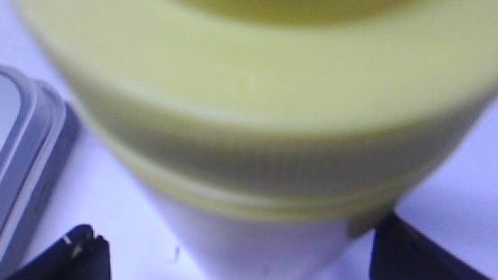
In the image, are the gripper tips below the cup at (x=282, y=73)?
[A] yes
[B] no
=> A
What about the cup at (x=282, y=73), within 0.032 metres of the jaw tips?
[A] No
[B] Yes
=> A
